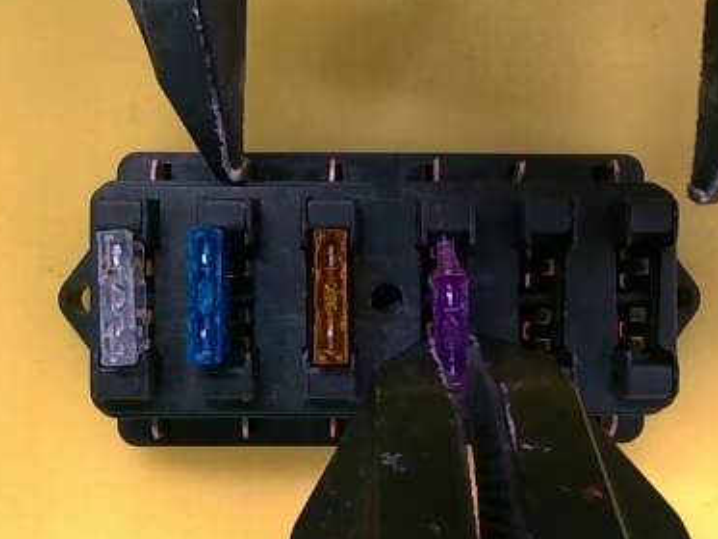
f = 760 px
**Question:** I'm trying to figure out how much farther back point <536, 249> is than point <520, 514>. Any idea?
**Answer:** 5.7 cm

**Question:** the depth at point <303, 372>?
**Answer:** 11.7 cm

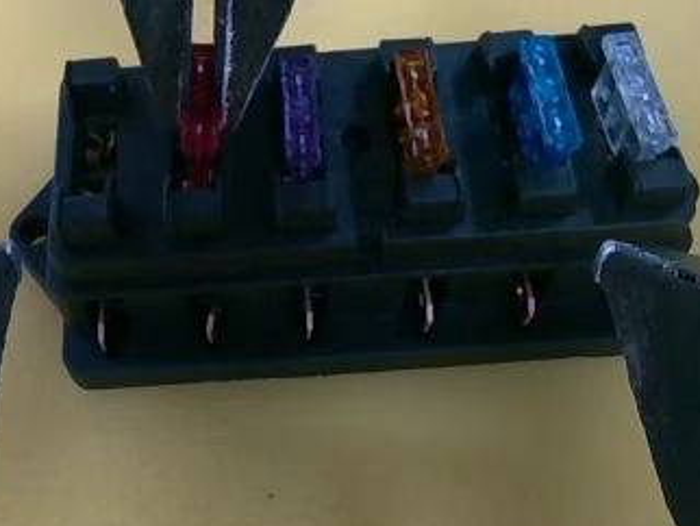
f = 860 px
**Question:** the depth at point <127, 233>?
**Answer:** 11.7 cm

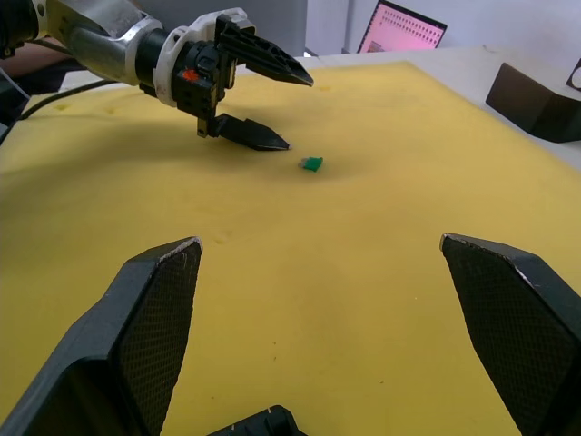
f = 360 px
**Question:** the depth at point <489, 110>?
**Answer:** 53.1 cm

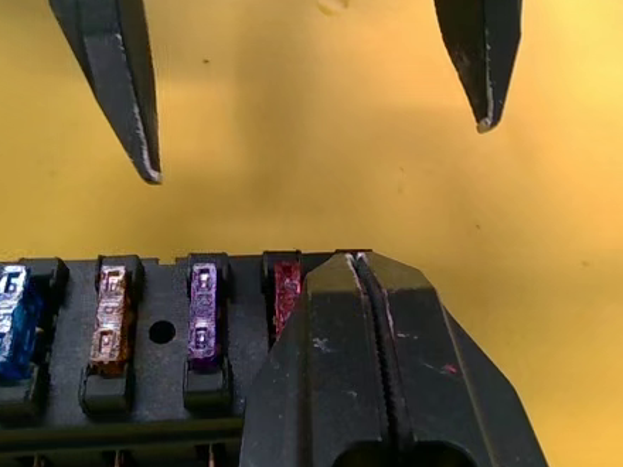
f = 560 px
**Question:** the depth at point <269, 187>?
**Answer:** 15.9 cm

